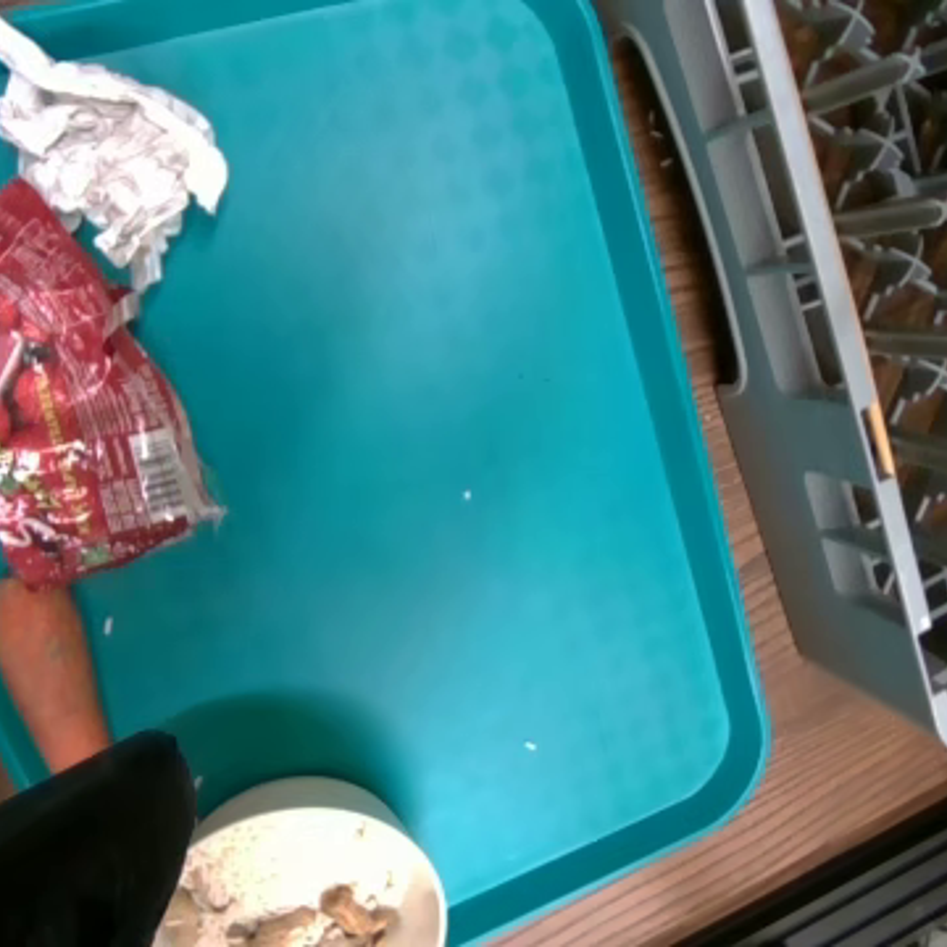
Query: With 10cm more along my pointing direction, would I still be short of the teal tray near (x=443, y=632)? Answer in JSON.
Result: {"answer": true}
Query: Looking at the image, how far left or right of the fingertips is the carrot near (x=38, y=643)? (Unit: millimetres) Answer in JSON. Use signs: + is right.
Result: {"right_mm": -201}
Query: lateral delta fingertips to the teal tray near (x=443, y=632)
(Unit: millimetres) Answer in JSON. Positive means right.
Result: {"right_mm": -69}
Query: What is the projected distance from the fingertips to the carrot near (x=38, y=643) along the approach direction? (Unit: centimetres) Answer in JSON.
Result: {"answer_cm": 17.5}
